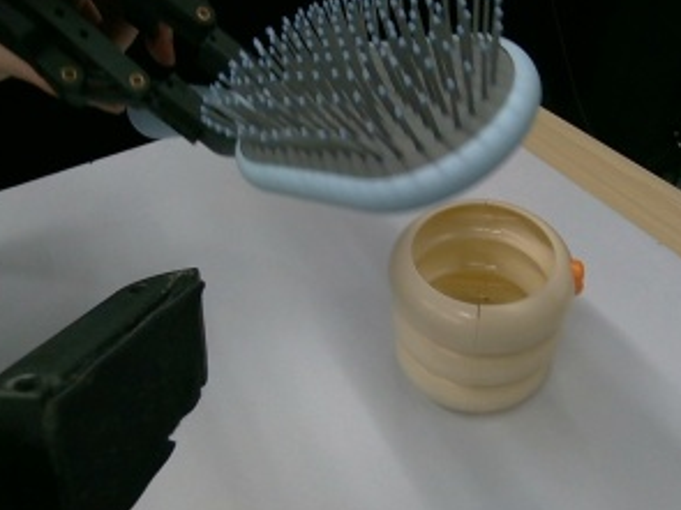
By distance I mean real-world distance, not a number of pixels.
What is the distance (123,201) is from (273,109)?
375mm

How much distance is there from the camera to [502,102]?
0.126 meters

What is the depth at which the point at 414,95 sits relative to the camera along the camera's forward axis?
0.133 m

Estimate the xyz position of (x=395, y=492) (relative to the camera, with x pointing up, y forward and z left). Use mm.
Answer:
(-134, 282, -32)

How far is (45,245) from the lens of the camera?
46.7 cm

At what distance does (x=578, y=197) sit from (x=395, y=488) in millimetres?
294

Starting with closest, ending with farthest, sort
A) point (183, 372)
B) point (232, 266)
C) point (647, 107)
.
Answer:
point (183, 372), point (232, 266), point (647, 107)

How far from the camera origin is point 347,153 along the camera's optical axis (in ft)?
0.471

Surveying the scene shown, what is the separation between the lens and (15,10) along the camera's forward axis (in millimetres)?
191

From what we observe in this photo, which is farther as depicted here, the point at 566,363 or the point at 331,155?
the point at 566,363

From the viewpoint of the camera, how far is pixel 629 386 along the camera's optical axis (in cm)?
30.2

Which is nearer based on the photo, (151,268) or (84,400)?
(84,400)

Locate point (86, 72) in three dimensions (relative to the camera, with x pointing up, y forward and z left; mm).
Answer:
(69, 199, 95)

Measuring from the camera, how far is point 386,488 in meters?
0.285

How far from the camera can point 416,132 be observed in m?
0.132

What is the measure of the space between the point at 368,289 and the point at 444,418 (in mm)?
117

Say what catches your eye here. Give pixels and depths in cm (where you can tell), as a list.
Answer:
- brush (372, 109): 13.9 cm
- cup (481, 305)
